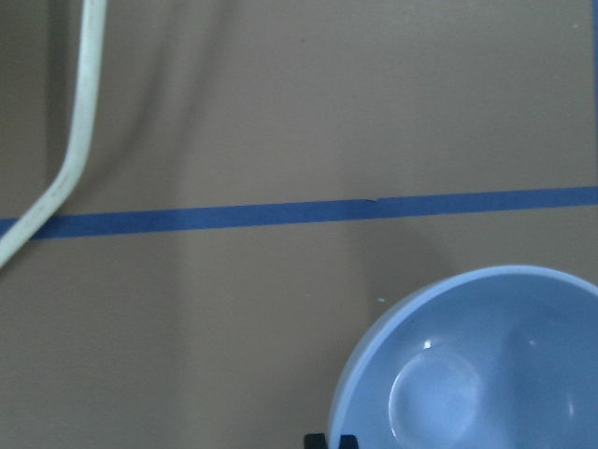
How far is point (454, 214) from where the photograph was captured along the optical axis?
0.224 metres

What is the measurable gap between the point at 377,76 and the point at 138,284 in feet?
0.500

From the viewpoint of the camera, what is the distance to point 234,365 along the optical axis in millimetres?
204

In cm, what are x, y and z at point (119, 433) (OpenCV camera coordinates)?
(-8.2, 9.4, 19.7)

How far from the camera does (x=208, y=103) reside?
0.203m

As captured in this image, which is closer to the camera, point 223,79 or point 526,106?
point 223,79

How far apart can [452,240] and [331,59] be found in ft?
0.360

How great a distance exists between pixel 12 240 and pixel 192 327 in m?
0.084

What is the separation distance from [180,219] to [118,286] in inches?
1.63

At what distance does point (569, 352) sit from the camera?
0.193 meters

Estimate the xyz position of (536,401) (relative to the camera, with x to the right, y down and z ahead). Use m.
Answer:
(0.111, 0.082, 0.201)

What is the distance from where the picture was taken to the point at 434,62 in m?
0.221

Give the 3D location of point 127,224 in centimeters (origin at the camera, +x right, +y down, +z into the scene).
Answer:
(-7.8, -0.1, 19.8)

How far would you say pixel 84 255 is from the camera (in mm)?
195

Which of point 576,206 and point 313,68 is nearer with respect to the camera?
point 313,68

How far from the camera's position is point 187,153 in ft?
0.661

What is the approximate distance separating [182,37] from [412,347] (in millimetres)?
179

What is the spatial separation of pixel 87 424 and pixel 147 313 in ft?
0.183

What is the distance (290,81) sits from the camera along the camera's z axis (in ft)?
0.687

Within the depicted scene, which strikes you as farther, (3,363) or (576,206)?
(576,206)

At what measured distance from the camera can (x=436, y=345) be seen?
0.672 feet
